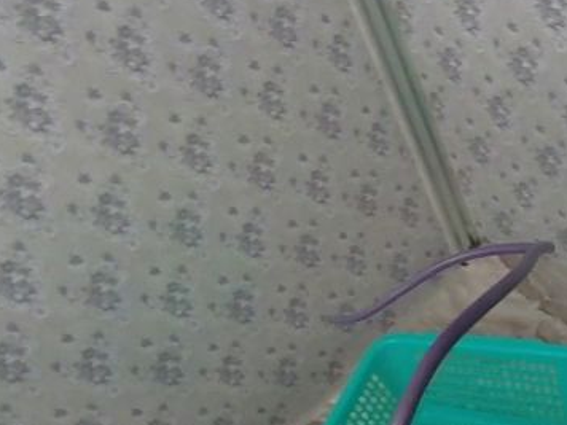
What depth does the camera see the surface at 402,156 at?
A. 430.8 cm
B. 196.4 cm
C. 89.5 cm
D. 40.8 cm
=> C.
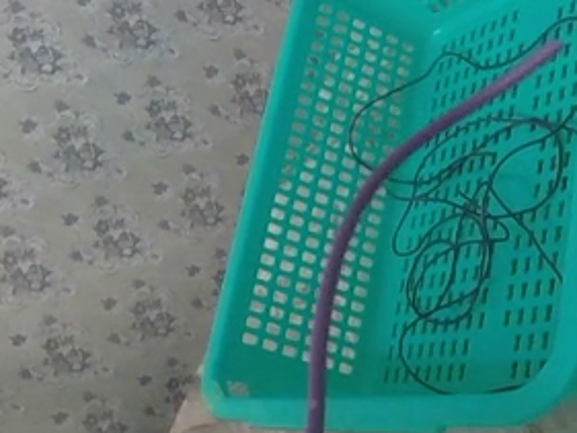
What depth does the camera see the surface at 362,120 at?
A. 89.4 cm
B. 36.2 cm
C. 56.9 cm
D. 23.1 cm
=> C.
